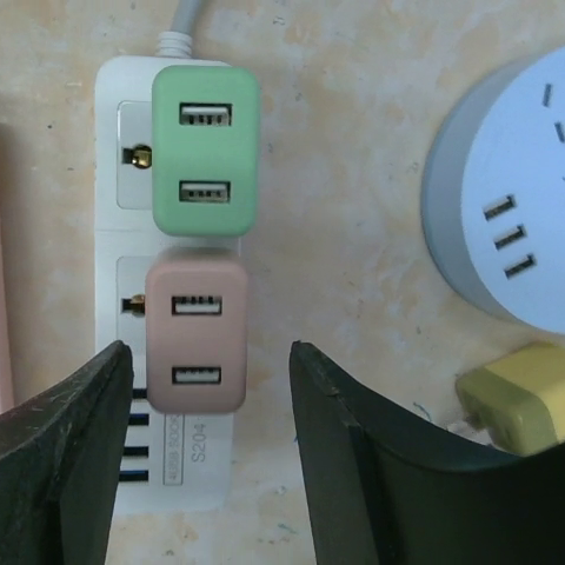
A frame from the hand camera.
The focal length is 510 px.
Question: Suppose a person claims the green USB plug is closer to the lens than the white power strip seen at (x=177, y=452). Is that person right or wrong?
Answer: right

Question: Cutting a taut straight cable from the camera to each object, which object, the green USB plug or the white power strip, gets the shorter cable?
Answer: the green USB plug

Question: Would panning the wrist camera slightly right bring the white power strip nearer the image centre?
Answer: no

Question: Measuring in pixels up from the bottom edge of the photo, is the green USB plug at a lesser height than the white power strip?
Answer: no

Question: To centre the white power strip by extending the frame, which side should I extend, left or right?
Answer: left

